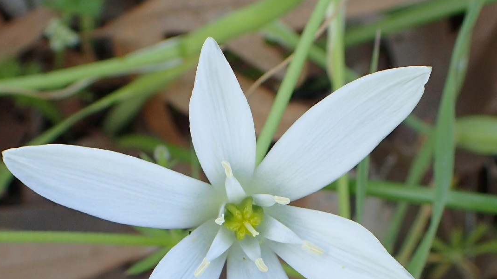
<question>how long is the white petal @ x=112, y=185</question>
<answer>around 0.019 metres</answer>
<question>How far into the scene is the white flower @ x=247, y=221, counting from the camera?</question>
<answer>around 0.078 metres</answer>
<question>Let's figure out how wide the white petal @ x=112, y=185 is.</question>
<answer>around 0.006 metres</answer>
